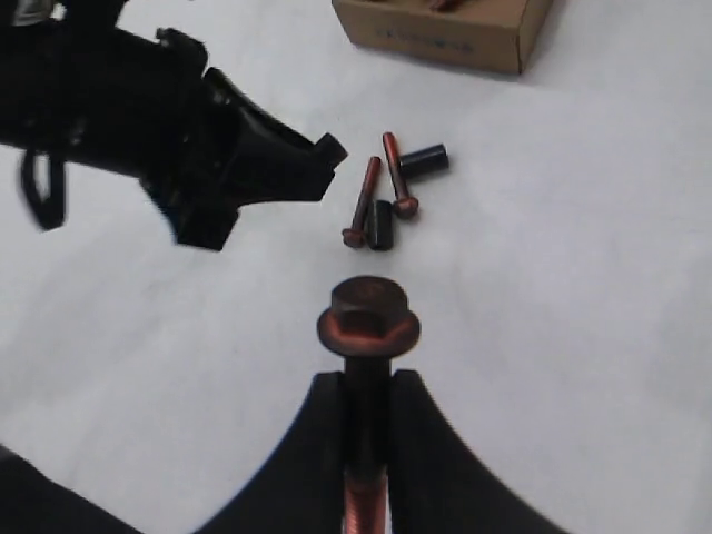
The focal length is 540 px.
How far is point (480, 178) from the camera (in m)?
0.39
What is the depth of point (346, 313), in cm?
9.8
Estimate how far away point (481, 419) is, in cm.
33.7
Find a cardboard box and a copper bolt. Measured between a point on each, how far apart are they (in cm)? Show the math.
Cardboard box: at (487, 33), depth ≈ 36.7 cm
Copper bolt: at (354, 236), depth ≈ 38.5 cm
Difference across the image ≈ 16.2 cm
Depth difference = 38.5 − 36.7 = 1.8 cm
Total distance = √(difference across the image² + depth difference²) = √(16.2² + 1.8²) = 16.3 cm
